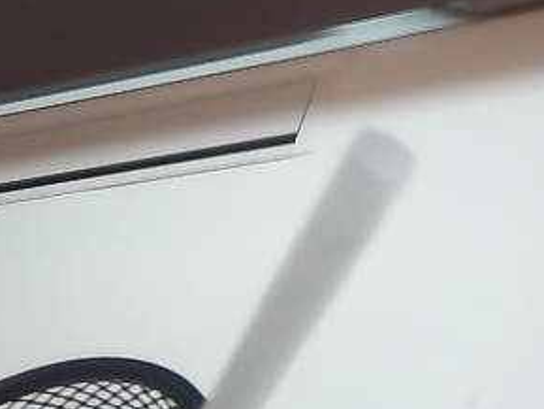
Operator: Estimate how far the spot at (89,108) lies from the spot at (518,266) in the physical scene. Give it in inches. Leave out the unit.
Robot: 15.9
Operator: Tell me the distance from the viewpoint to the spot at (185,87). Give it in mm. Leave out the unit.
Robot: 632
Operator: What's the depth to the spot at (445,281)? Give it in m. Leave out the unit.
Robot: 0.349
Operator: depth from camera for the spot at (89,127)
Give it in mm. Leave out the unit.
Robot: 618
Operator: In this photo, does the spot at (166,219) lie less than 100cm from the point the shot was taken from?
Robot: yes
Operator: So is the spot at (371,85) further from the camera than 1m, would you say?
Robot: no
